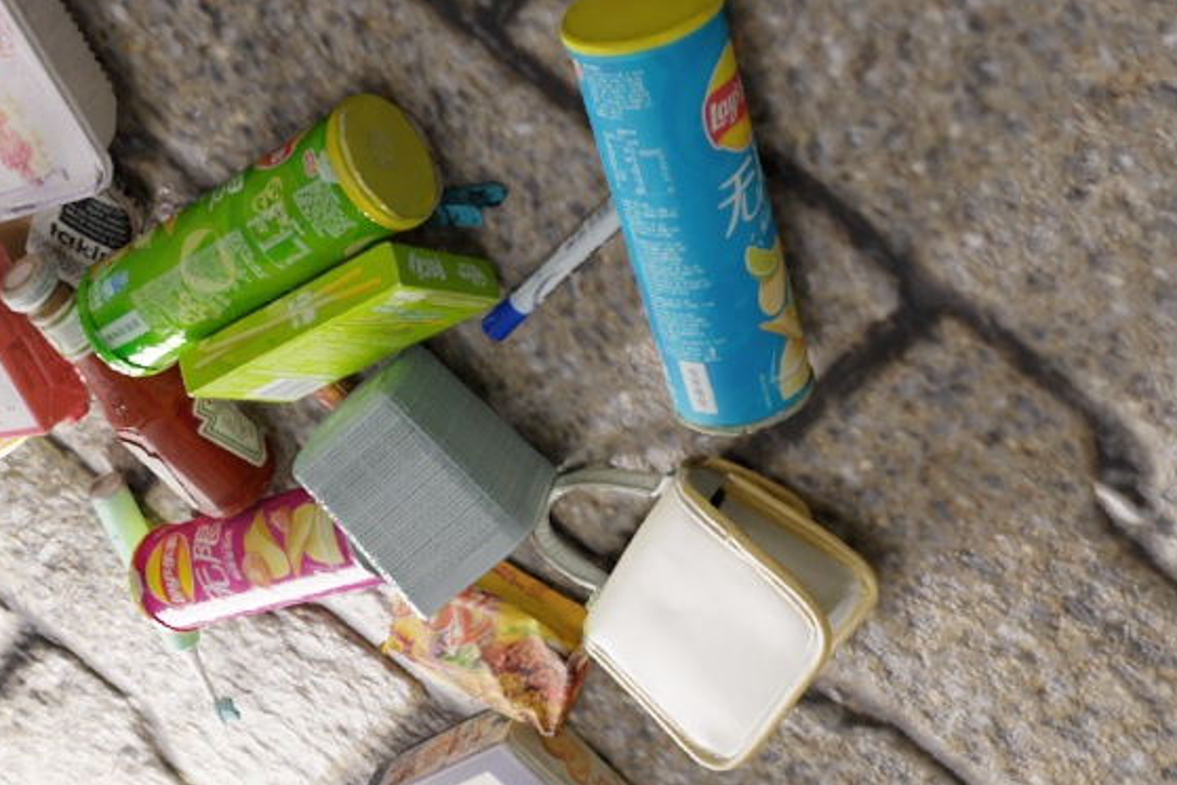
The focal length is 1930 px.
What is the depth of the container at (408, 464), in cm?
104.7
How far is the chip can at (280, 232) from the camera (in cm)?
100.7
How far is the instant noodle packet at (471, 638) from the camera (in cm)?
115.5
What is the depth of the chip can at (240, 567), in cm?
117.7
